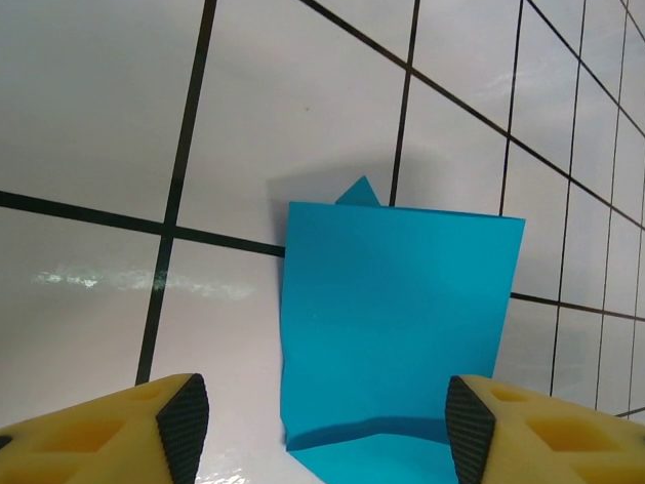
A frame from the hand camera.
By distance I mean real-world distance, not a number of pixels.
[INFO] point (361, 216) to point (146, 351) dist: 86 mm
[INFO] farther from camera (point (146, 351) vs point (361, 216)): point (361, 216)
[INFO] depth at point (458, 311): 163 mm
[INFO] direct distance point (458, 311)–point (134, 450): 132 mm
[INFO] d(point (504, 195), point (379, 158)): 114 mm
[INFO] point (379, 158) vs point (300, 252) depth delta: 36 mm
